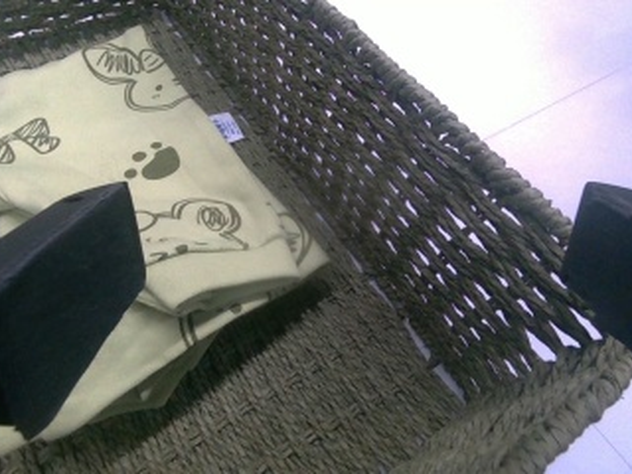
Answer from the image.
Work out how far the surface at [364, 153] is from the camera's viewpoint.
=> 7.6 in from the camera.
What's the depth to the surface at [629, 394]?
=> I'd estimate 8.8 in.
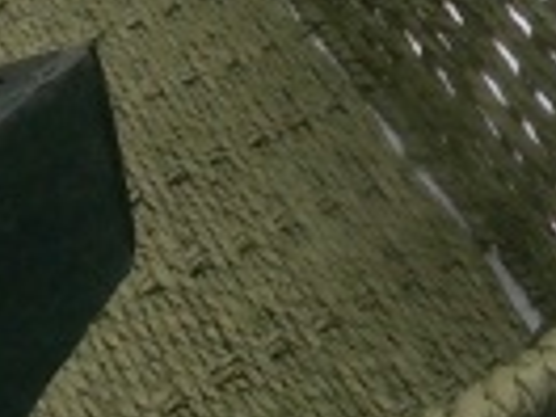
Work out how far the surface at [242, 27] is from the camera's viewpoint.
=> 10.4 in from the camera.
What's the depth to the surface at [204, 221]?
=> I'd estimate 9.2 in.
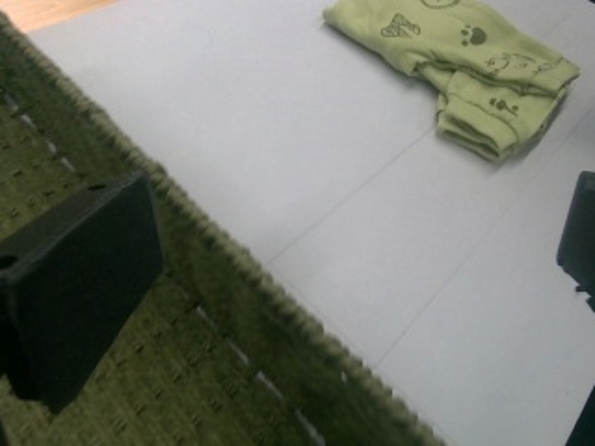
Work out how far the surface at [181, 391] is from the camera's viewpoint.
=> 8.6 in from the camera.
What's the depth to the surface at [190, 58]?
=> I'd estimate 14.2 in.
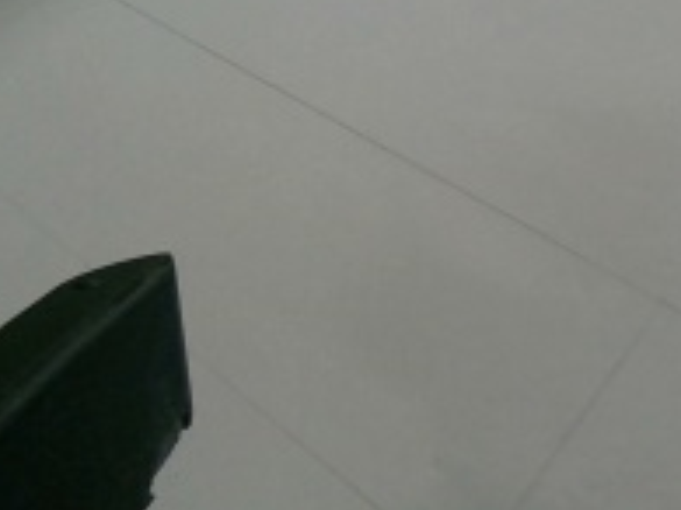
Work out how far the surface at [274, 392] is from the camera's viewpoint.
=> 9.0 in from the camera.
What's the depth to the surface at [40, 476]?
=> I'd estimate 2.8 in.
